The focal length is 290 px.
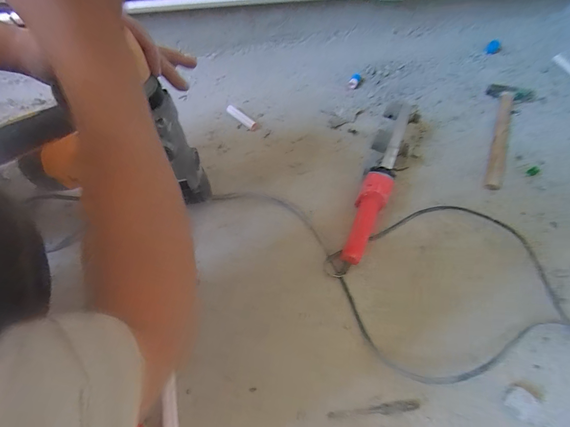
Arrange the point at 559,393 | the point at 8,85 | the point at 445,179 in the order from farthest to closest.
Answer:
the point at 8,85 → the point at 445,179 → the point at 559,393

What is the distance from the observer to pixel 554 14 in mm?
729

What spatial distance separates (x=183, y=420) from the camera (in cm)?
42.0

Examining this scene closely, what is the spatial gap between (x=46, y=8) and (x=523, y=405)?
0.684 metres

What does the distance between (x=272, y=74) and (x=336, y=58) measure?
0.179 m

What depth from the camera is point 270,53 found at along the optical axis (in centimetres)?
71.9

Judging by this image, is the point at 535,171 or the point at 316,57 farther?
the point at 316,57

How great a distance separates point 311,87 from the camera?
2.351 ft

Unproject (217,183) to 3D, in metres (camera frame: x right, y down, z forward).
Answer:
(-0.140, -0.063, 0.591)

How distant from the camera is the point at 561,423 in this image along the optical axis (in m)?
0.428

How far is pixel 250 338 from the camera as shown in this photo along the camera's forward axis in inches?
18.38

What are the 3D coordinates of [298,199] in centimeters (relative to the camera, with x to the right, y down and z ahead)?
(2.7, -2.8, 57.7)

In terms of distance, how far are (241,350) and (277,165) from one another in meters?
0.364

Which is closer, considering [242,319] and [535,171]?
[242,319]

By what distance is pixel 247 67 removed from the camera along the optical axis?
72.8cm

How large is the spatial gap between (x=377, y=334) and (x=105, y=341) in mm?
421

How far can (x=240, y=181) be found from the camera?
0.595m

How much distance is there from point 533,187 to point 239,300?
25.48 inches

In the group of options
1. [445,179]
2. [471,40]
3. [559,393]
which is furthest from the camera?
[471,40]

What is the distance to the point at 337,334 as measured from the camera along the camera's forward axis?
470 millimetres

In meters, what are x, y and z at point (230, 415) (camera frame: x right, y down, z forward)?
(-0.081, 0.299, 0.424)

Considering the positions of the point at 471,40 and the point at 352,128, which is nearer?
the point at 352,128

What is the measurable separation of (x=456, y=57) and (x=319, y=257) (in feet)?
2.188
